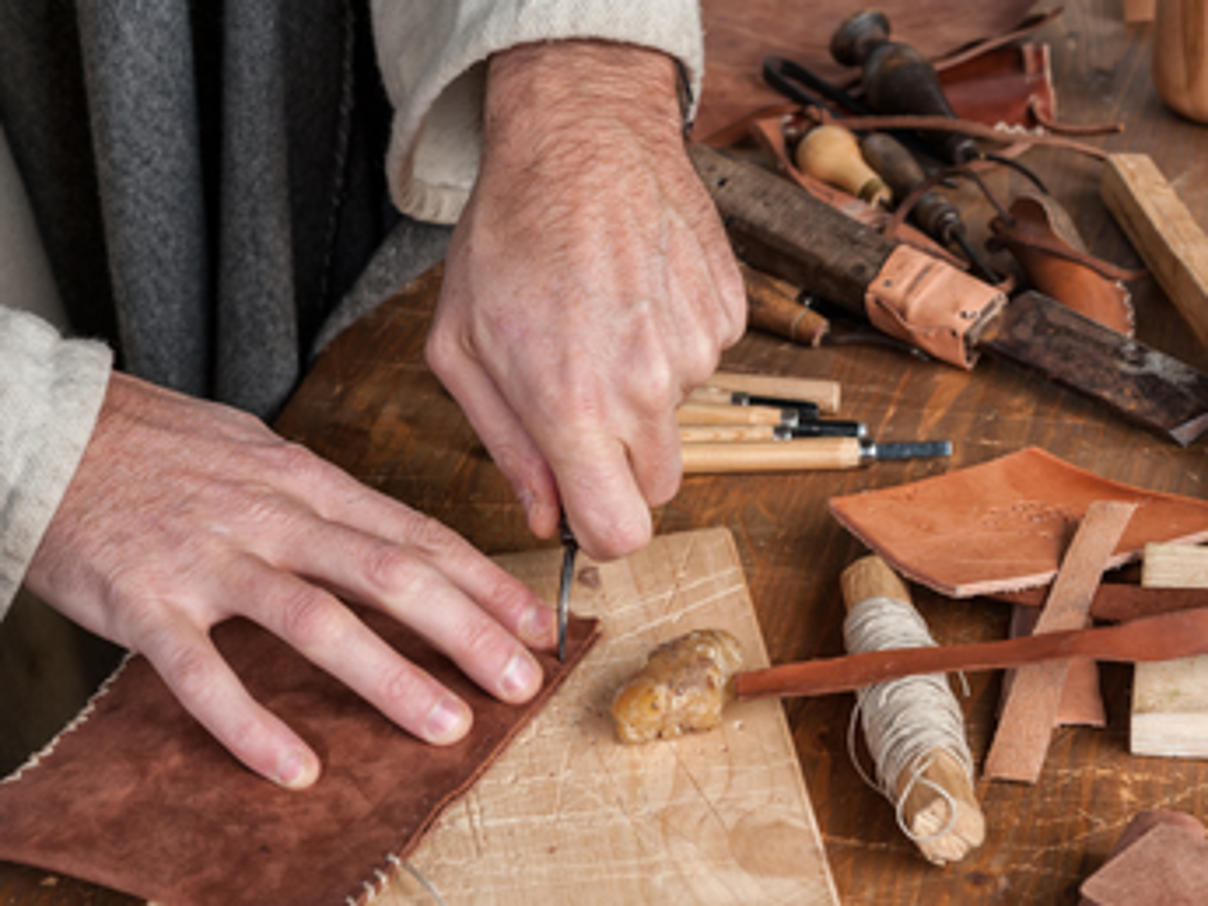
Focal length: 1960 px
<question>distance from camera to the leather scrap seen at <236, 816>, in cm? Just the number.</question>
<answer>65.2</answer>
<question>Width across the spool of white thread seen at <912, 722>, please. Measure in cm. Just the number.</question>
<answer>3.9</answer>
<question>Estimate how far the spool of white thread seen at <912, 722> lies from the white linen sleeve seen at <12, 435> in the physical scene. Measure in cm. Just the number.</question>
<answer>32.8</answer>
